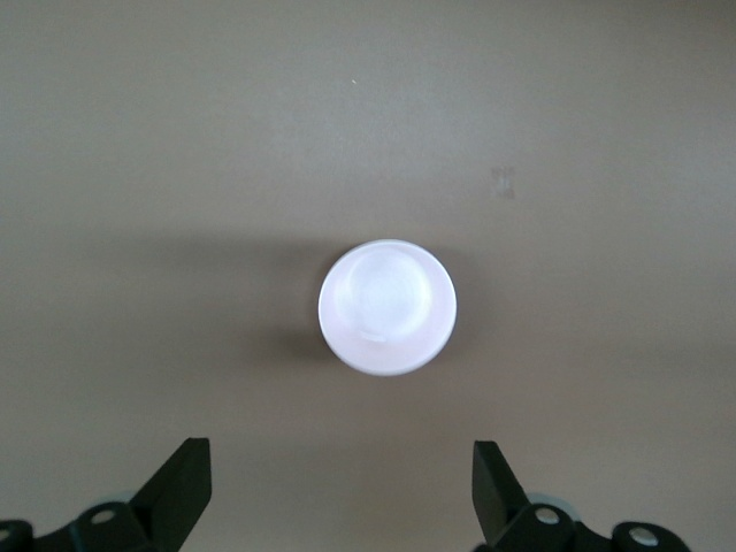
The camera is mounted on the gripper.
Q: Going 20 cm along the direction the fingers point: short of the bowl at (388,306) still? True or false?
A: true
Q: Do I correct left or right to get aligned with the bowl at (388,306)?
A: right
